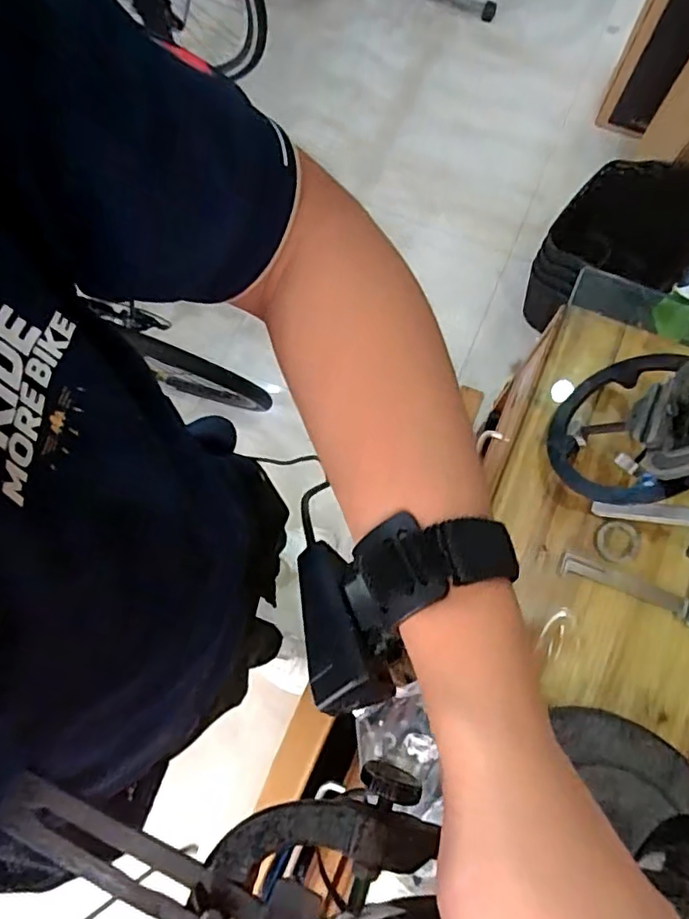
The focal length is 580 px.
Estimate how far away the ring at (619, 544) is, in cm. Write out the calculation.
Edge pixels: (592, 541), (640, 541)
Actual size: about 5.2 cm
Apparent size = 640 - 592 = 48 px
Depth = focal length * actual size / apparent size = 580 * 5.2 / 48 = 62.8 cm
